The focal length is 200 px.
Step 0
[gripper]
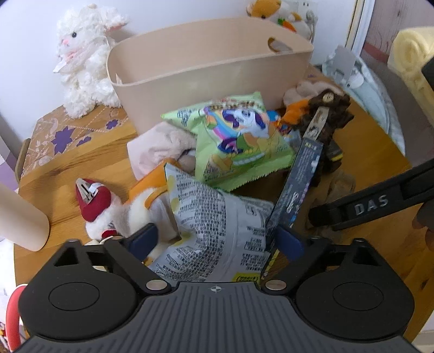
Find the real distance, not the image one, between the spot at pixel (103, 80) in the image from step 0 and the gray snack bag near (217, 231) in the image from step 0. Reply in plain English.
I get 0.337m.
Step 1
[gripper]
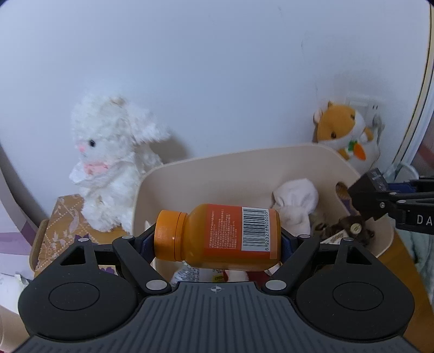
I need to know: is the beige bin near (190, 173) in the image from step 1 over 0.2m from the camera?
Yes
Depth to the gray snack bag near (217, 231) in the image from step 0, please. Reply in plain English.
It's roughly 0.124m from the lens.
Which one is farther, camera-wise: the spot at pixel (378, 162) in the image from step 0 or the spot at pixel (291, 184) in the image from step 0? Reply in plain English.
The spot at pixel (378, 162) in the image from step 0 lies farther out.
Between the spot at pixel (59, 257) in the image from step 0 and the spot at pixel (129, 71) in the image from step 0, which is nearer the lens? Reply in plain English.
the spot at pixel (59, 257) in the image from step 0
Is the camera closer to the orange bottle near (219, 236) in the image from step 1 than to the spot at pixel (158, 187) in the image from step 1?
Yes
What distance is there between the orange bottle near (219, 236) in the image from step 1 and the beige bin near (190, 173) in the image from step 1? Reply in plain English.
About 0.182m, straight-line.
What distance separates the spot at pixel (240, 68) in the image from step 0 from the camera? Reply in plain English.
It's about 0.203m away.
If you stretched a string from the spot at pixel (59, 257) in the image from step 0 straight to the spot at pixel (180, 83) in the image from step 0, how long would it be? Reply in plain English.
It's about 0.189m.
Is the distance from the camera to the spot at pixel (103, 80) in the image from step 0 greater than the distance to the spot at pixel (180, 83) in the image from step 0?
Yes
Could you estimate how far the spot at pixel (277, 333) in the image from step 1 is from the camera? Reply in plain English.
Depth: 0.040m.
